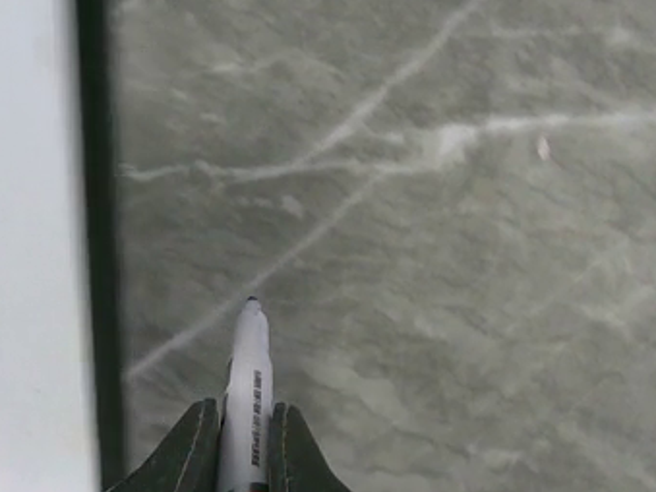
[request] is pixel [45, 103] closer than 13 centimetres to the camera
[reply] no
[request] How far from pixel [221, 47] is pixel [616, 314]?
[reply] It's about 15.6 centimetres.
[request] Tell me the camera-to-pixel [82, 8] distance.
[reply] I'd say 25.3 centimetres.
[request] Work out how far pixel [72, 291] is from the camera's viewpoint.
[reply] That's 24.2 centimetres.
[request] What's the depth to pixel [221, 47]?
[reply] I'd estimate 25.5 centimetres.
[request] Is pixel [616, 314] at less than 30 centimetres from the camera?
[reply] yes
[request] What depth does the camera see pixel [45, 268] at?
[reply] Around 24.2 centimetres.
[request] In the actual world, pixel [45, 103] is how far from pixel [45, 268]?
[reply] Somewhere around 5.4 centimetres.
